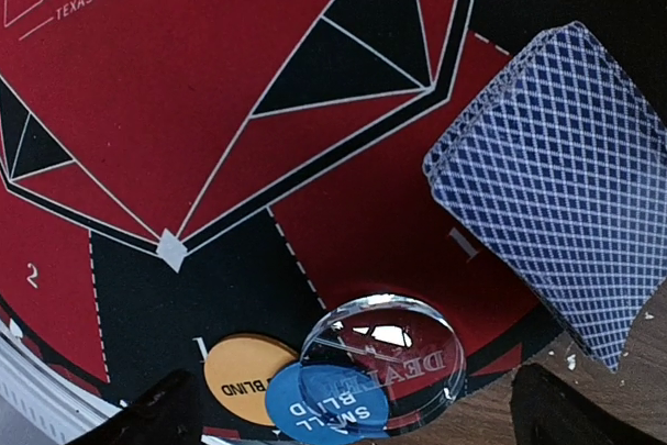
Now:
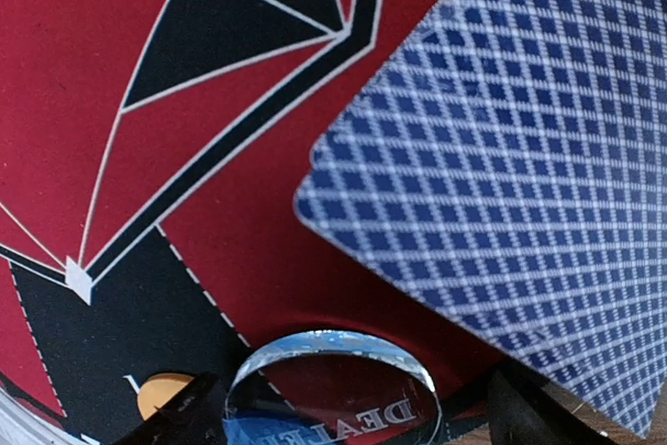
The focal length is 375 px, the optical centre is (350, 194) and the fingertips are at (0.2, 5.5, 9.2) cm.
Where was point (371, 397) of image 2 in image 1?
[415, 348]
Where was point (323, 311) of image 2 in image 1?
[387, 281]
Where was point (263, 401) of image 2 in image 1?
[331, 351]
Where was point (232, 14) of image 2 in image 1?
[351, 61]
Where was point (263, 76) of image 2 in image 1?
[371, 109]
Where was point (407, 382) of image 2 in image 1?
[442, 337]
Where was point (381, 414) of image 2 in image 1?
[421, 363]
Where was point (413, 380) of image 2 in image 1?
[448, 336]
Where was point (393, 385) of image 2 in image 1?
[433, 339]
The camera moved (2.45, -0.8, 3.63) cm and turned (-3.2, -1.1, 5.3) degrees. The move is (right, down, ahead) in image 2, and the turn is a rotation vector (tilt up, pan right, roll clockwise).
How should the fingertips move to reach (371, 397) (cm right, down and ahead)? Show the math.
Same point in image 1: (415, 348)
Lens distortion: too large to triangulate
Depth: about 8.5 cm
Right of the camera: about 0.5 cm
Down from the camera: about 5.1 cm
Offset = (right, down, depth) - fingertips = (0.5, 5.1, 8.5) - (0.2, 5.5, 9.2) = (0.3, -0.4, -0.7) cm
Would closing now pinch that exact spot? yes
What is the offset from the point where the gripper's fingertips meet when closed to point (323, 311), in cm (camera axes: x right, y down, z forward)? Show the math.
Same point in image 1: (387, 281)
Lens distortion: small
With the camera's turn undone = (387, 281) rotated by (3.2, 1.1, -5.3) degrees = (401, 255)
Disparity in x = 401 - 323 = 78 px
Pixels from centre = 401 - 350 = 51 px
Depth = (focal length * move right - pixels from centre * move ahead) / disparity = (375 * 2.45 - 51 * 3.63) / 78 = (918.75 - 185.13) / 78 = 733.62 / 78 = 9.4 cm
Right of the camera = (x - centre x) * depth / focal length = (323 - 350) * 9.4 / 375 = -0.7 cm
Down from the camera = (y - centre y) * depth / focal length = (311 - 194) * 9.4 / 375 = 2.9 cm
Offset = (right, down, depth) - fingertips = (-0.7, 2.9, 9.4) - (0.2, 5.5, 9.2) = (-0.9, -2.6, 0.2) cm
Would closing now pinch that exact spot? no
